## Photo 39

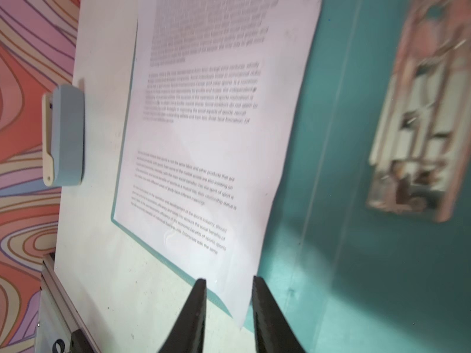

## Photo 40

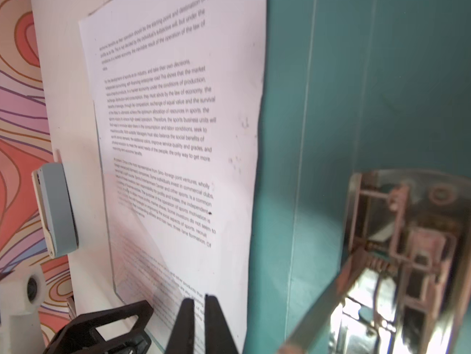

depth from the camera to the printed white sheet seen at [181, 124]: 16cm
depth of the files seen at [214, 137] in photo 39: 17cm
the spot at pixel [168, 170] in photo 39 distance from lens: 20cm
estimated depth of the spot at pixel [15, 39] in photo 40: 38cm
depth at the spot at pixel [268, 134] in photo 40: 12cm
